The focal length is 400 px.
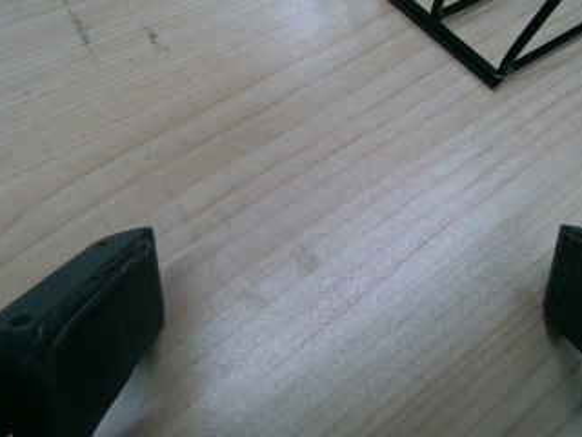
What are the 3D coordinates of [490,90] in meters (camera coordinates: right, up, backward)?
(0.066, 0.043, -0.127)

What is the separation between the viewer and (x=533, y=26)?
0.116m

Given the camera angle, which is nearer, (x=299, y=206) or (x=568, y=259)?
(x=568, y=259)

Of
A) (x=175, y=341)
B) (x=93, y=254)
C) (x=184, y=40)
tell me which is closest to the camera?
(x=93, y=254)

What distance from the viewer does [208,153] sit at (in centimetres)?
12.3

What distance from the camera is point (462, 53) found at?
0.132m

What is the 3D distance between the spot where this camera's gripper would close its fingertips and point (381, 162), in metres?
0.027

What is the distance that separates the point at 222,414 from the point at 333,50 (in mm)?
119

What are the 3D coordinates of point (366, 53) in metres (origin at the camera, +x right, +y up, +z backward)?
(0.027, 0.058, -0.137)

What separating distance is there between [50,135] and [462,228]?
130 millimetres

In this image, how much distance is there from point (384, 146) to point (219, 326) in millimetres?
71

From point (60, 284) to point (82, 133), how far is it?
81mm

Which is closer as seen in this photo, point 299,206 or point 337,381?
point 337,381

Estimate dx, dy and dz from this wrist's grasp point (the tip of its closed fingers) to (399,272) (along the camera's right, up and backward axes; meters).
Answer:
(0.013, -0.007, 0.010)

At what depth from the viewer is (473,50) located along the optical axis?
13.2cm

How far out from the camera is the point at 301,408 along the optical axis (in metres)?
0.091

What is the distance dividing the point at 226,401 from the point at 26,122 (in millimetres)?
109

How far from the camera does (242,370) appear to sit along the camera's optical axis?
95 millimetres

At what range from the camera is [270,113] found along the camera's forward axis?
128 millimetres

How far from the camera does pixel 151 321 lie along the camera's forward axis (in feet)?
0.269

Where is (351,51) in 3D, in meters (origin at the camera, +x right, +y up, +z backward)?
(0.022, 0.059, -0.138)

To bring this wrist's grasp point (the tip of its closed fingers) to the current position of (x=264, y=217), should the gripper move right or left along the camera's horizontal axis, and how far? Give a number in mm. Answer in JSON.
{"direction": "left", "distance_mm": 23}

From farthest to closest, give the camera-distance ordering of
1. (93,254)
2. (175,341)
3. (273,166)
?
(273,166) → (175,341) → (93,254)

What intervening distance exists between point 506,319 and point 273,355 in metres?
0.059

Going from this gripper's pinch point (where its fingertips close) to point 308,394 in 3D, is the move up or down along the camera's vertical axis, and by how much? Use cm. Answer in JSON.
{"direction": "down", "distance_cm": 3.3}

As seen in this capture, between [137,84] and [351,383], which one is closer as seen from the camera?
[351,383]

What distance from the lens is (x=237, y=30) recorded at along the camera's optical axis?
14.5cm
